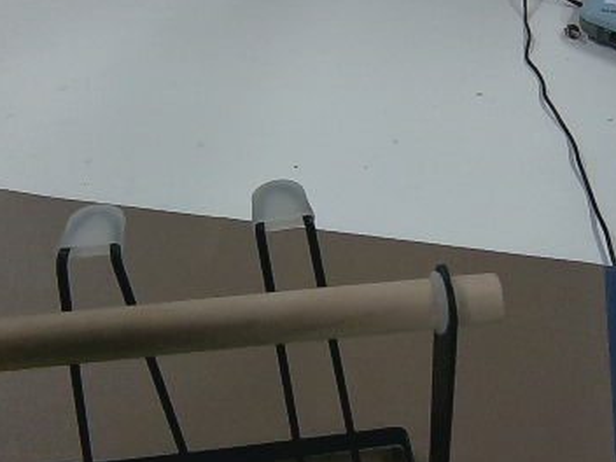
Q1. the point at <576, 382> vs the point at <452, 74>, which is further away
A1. The point at <452, 74> is more distant.

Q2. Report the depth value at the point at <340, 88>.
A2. Close to 78.4 centimetres.

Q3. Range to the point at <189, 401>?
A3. Its depth is about 40.8 centimetres.

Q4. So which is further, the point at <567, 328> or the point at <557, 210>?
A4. The farther one is the point at <557, 210>.

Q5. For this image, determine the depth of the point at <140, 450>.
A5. Depth: 39.1 centimetres.

